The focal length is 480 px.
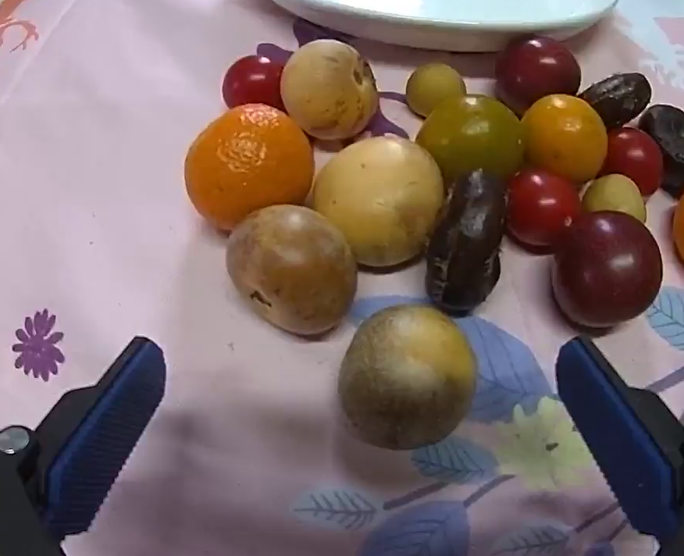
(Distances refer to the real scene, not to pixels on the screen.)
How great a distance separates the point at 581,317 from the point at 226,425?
11.5 cm

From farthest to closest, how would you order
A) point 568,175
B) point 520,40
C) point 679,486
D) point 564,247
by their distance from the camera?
point 520,40 > point 568,175 > point 564,247 > point 679,486

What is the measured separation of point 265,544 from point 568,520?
87 mm

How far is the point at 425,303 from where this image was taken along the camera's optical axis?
16.3 centimetres

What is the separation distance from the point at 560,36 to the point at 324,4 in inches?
4.72

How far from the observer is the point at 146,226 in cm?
17.7

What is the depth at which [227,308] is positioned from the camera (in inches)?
6.35

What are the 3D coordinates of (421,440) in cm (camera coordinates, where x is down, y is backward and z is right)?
(4.4, -12.4, 2.1)

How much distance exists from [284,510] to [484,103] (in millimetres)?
153

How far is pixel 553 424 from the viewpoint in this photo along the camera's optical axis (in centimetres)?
13.7

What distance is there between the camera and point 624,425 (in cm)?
7.8

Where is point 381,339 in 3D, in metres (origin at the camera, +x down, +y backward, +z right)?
(0.016, -0.127, 0.010)

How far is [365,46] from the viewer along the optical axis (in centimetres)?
22.7

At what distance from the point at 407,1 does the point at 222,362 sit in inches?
9.03

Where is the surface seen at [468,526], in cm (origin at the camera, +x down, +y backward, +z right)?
(7.3, -12.1, 3.5)

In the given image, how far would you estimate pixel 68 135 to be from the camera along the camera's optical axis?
0.662ft

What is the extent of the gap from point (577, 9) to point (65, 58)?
32.1 centimetres

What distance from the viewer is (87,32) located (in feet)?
0.81

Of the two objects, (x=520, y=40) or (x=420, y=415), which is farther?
(x=520, y=40)

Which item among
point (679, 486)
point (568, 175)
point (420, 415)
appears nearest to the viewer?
point (679, 486)

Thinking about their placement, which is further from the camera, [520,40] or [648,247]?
[520,40]

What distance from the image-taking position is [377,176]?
15.2cm

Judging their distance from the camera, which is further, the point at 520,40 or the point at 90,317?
the point at 520,40
